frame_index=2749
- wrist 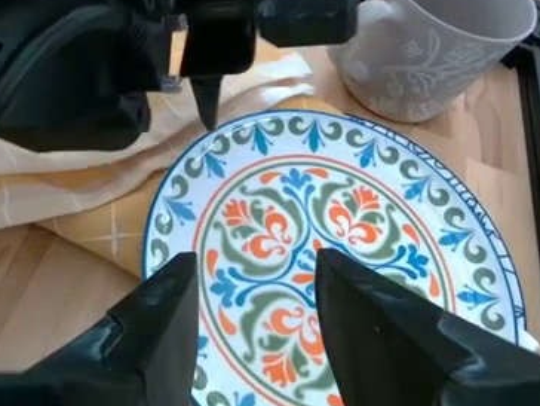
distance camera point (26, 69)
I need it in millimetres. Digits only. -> 109
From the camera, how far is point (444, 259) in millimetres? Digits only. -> 293
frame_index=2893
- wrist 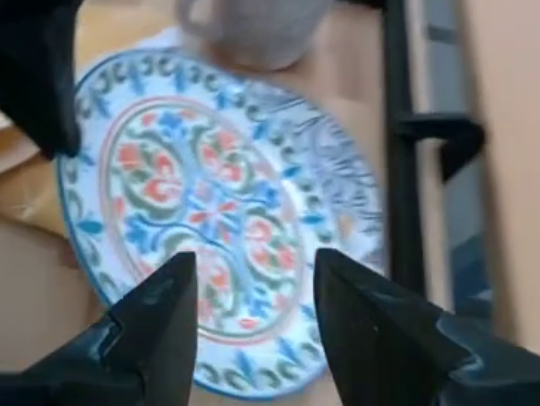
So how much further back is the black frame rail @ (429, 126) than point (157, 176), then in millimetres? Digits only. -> 129
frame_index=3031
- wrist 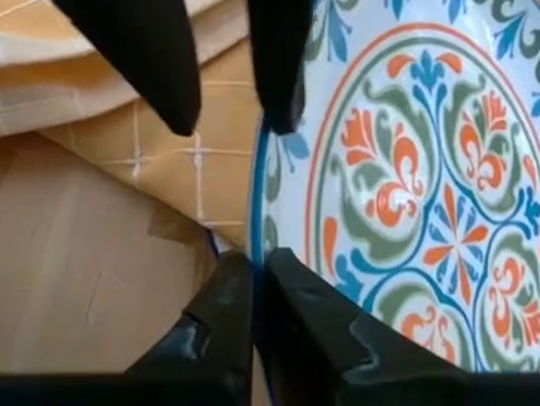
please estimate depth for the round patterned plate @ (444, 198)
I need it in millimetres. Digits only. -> 165
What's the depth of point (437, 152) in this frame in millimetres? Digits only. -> 165
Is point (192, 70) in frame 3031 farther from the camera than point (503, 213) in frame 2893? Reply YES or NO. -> NO
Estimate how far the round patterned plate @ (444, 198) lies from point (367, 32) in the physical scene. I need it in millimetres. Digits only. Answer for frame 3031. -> 59
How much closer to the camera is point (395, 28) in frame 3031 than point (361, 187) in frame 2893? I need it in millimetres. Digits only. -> 217
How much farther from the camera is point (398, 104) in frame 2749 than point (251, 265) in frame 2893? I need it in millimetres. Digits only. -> 61
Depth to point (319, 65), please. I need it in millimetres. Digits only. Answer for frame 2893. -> 439
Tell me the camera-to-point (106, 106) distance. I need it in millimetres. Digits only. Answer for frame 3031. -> 205
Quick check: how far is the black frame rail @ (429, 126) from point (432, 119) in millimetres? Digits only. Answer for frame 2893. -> 6
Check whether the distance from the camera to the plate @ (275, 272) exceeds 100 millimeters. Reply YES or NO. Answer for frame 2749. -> YES
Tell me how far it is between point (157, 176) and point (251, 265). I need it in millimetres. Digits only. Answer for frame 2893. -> 76
